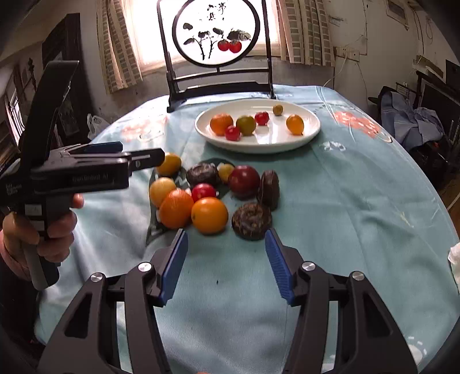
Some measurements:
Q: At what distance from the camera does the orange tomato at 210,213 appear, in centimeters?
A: 17.8 centimeters
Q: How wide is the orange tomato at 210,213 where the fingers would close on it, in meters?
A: 0.038 meters
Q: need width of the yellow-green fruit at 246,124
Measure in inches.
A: 1.3 inches
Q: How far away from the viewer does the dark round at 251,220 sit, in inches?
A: 7.0 inches
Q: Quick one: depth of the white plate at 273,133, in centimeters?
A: 33.4 centimeters
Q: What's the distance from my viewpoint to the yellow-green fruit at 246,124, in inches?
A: 12.4 inches
